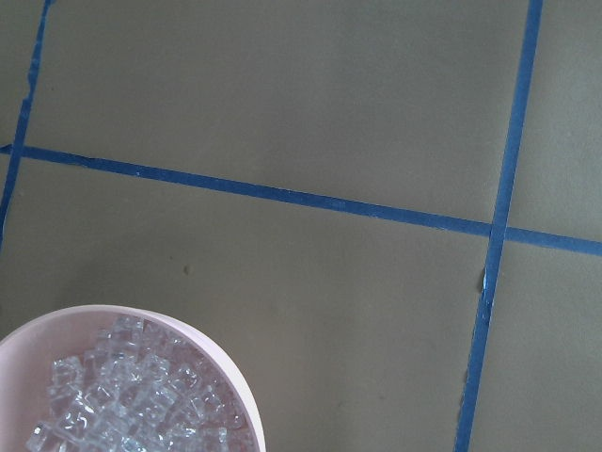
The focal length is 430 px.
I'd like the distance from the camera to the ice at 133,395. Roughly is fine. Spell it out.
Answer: Thirty-one centimetres
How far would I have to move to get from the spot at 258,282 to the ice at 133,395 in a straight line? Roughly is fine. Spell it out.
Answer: Twelve centimetres
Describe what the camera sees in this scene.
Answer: A pale pink round container holding many clear, cube-like pieces sits at the bottom left, partly cut off by the edge of the photo. It rests on a plain grey-brown surface crossed by blue lines that form a grid.
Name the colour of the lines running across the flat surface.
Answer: Blue
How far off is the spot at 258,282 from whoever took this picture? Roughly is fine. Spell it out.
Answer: Thirty-five centimetres
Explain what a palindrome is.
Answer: A palindrome is a word or phrase that reads the same forwards and backwards, such as "level".
